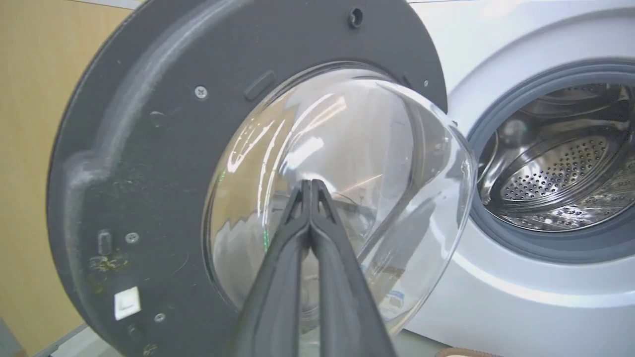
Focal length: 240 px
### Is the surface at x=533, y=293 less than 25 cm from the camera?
no

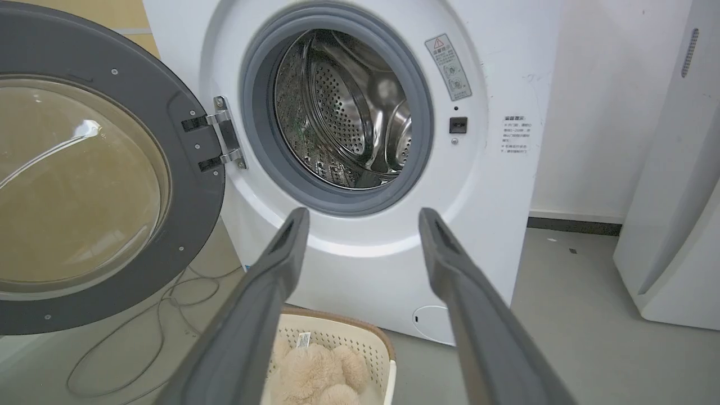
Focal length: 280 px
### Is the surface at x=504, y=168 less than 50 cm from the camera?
yes

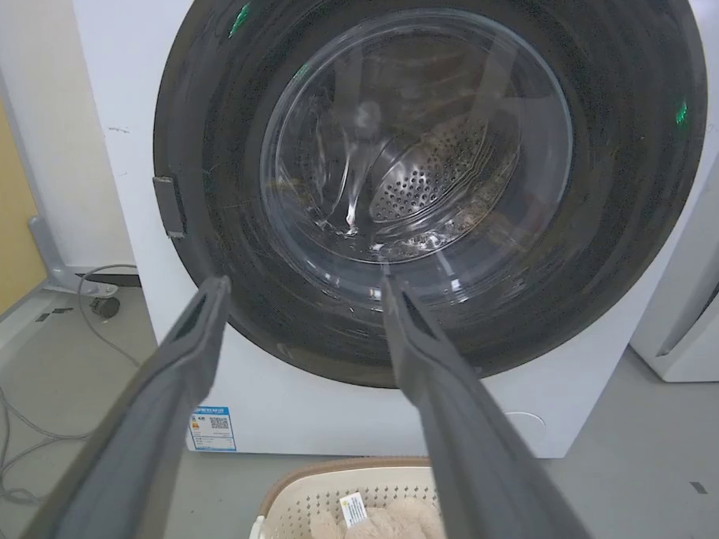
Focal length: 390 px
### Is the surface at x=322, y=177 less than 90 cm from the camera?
yes

